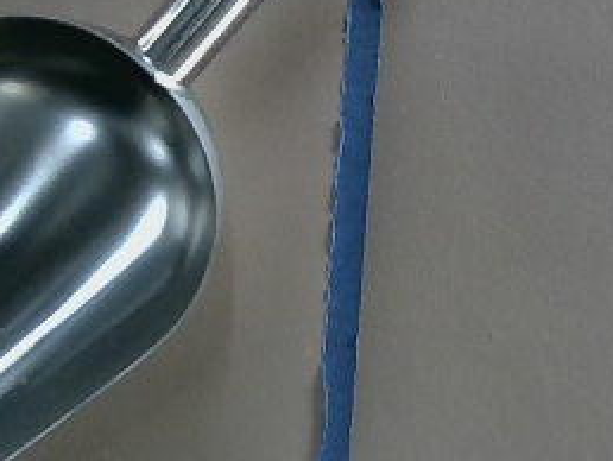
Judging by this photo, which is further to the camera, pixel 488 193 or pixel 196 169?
pixel 488 193

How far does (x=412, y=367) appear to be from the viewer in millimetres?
327

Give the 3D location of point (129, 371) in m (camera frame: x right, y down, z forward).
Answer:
(-0.047, 0.038, 0.300)

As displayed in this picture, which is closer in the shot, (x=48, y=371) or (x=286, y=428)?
(x=48, y=371)

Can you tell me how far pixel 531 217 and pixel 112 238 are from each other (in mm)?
121

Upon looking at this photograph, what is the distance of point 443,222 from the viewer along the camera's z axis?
1.062 ft

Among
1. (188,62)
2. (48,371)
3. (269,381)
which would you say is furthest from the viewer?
(269,381)

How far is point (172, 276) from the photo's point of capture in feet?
0.97

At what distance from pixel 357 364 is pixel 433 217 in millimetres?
49

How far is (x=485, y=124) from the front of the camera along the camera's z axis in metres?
0.32

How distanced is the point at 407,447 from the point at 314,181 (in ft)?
0.27

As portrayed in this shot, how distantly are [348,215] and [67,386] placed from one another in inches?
3.63

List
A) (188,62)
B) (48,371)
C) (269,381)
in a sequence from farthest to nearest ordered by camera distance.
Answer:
(269,381)
(48,371)
(188,62)

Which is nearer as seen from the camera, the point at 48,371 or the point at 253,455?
the point at 48,371

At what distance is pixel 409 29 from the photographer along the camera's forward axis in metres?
0.32

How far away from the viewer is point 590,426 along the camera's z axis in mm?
326

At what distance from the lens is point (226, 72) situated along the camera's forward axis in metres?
0.32

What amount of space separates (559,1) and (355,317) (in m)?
0.11

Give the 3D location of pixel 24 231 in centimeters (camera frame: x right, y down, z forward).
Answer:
(-7.5, 0.0, 29.6)

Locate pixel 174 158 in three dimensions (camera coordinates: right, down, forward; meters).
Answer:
(-0.035, -0.019, 0.289)

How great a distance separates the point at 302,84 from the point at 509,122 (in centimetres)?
6.2

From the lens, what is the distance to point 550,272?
0.32 metres

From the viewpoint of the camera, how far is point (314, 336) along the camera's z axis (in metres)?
0.33
